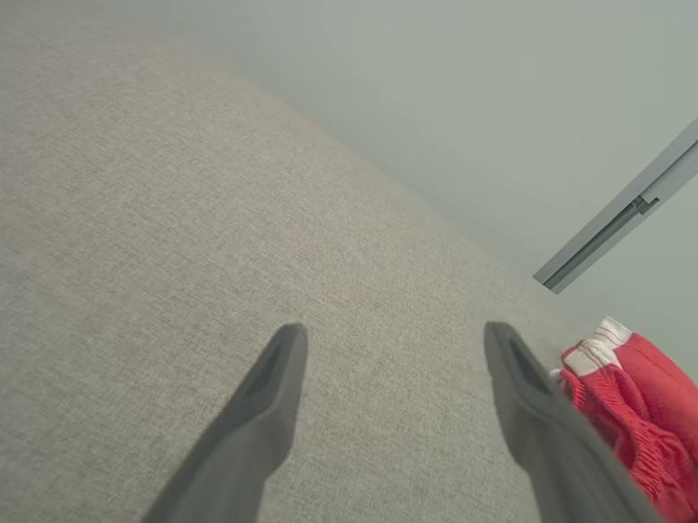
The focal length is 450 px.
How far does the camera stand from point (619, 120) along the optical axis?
2.022 ft

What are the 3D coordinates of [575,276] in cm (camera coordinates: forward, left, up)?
(75.8, -40.2, -2.8)

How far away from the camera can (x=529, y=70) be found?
0.61 metres

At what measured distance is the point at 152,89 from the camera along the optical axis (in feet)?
1.06

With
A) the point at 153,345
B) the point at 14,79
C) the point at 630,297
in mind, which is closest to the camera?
the point at 153,345

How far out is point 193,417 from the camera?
167 millimetres

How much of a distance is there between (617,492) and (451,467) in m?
0.16

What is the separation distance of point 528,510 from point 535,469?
174 mm

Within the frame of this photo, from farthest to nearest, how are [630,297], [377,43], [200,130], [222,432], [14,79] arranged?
1. [630,297]
2. [377,43]
3. [200,130]
4. [14,79]
5. [222,432]

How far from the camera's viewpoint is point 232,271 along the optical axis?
0.22 m

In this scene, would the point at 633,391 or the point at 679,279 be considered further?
the point at 679,279

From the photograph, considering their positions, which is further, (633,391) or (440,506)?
(633,391)

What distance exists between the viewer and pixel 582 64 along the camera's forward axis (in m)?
0.59

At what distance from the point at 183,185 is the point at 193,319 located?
0.302 feet

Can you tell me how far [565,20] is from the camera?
0.57 meters

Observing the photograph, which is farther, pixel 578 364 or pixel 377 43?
pixel 377 43

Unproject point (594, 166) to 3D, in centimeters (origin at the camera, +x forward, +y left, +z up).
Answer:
(65.6, -37.7, 14.8)

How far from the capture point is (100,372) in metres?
0.16

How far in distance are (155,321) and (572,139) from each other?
0.65m

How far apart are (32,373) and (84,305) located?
3.1 cm

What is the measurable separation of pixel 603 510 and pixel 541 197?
2.336 ft

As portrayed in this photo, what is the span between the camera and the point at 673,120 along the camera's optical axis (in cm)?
60.1

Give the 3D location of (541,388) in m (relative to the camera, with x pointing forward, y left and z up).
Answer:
(0.077, -0.035, -0.023)
